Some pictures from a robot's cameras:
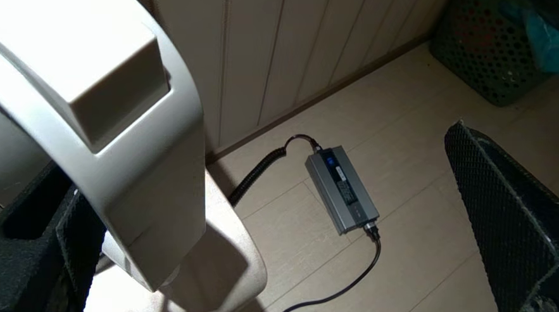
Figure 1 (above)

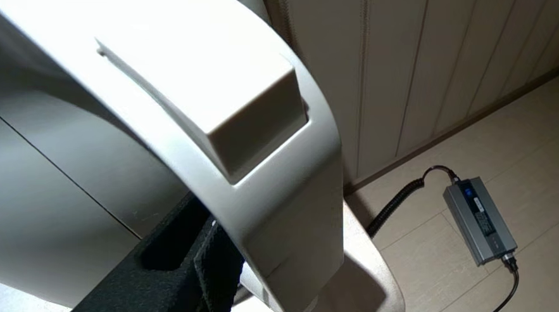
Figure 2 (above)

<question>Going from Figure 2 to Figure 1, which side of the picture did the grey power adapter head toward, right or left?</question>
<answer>left</answer>
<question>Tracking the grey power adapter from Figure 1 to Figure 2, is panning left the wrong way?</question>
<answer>yes</answer>
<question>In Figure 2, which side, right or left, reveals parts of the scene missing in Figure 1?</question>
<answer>left</answer>
